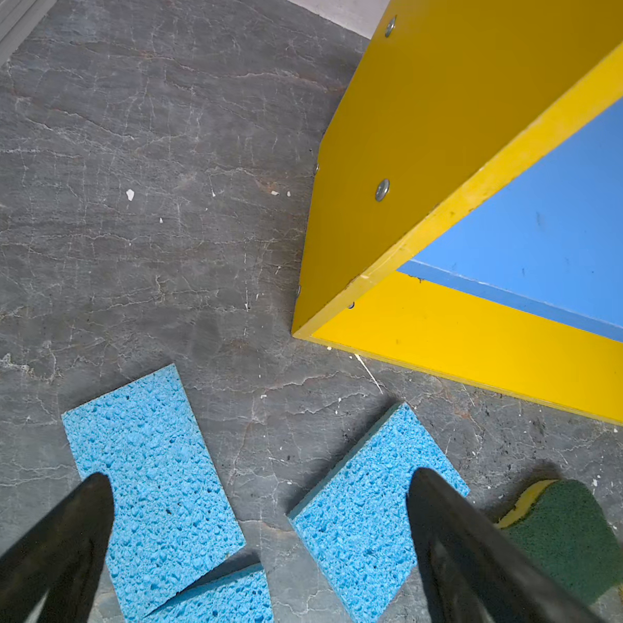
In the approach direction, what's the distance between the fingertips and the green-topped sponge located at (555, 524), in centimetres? 9.9 cm
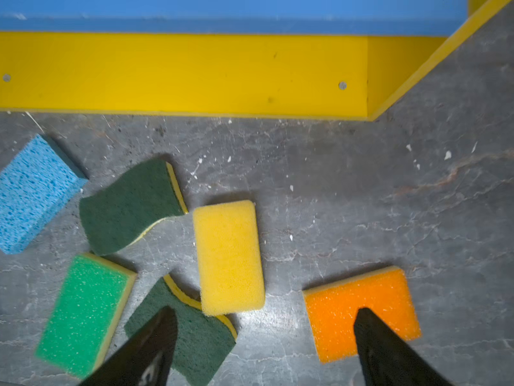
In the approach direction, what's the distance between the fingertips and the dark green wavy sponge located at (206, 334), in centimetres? 8.8 cm
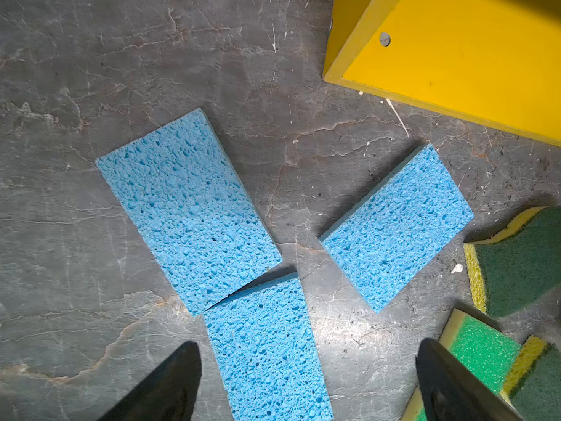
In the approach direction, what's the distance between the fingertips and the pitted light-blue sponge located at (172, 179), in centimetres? 10.5 cm
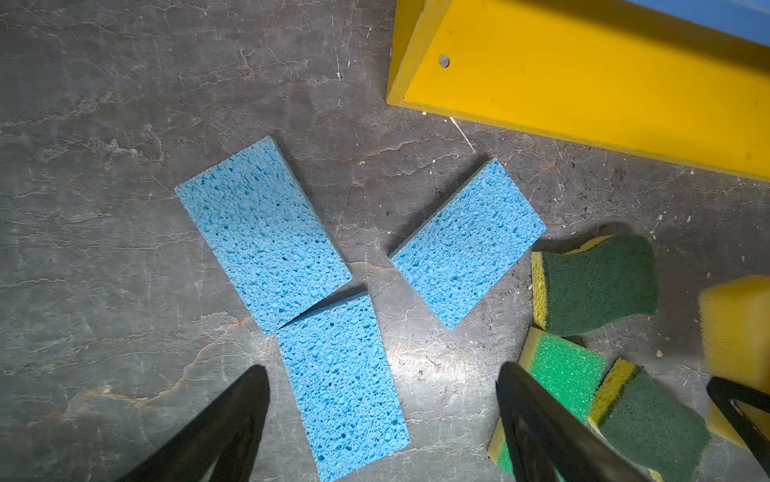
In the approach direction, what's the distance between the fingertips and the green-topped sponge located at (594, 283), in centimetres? 12.6 cm
